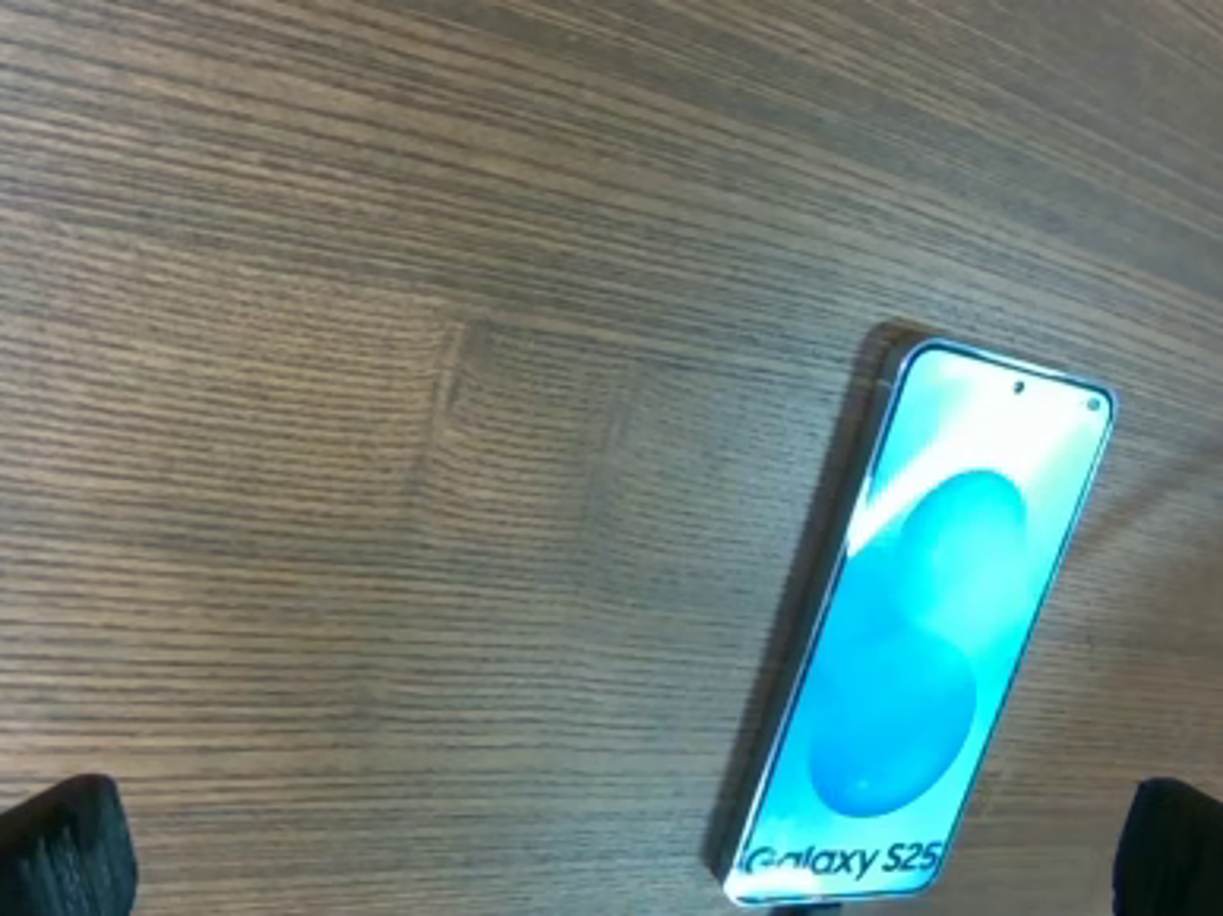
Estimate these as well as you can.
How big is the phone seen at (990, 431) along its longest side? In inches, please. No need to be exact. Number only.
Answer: 6
